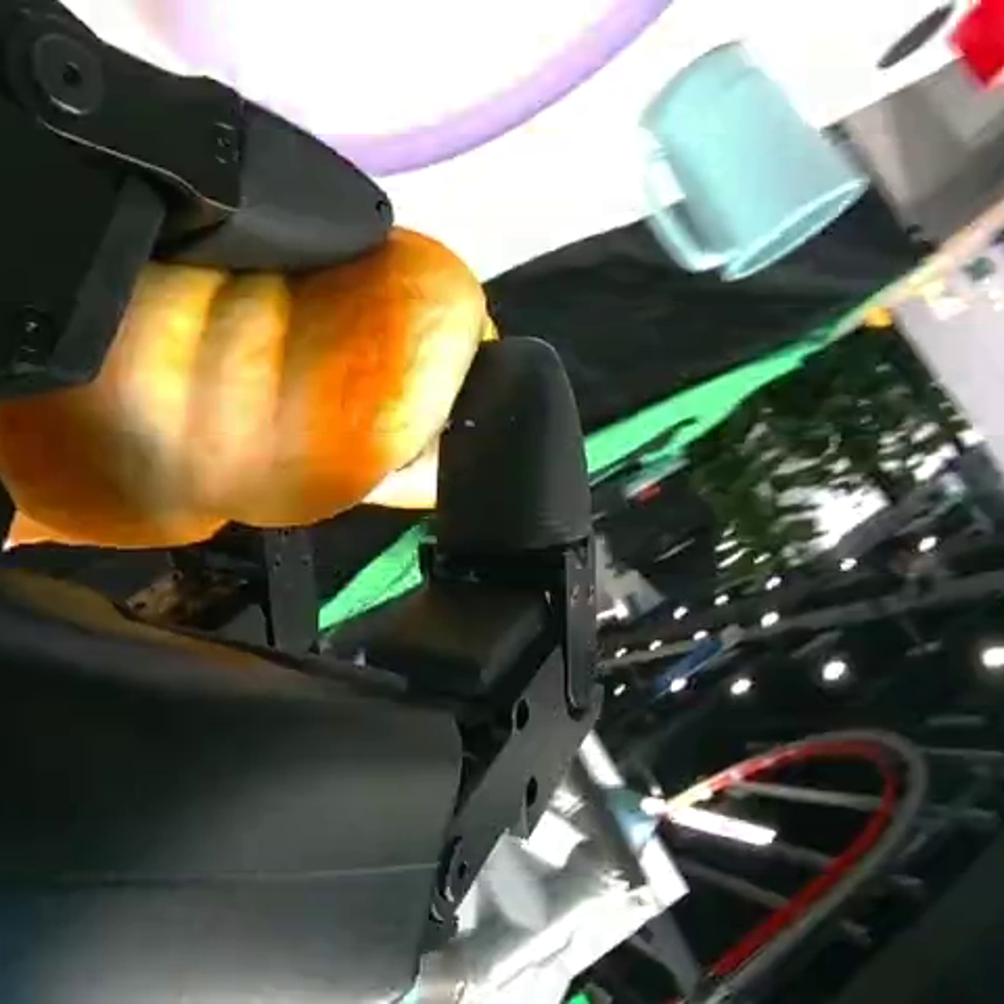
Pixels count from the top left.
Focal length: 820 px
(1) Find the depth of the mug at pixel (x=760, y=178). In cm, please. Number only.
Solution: 38.9
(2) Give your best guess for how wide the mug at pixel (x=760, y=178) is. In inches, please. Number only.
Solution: 4.3
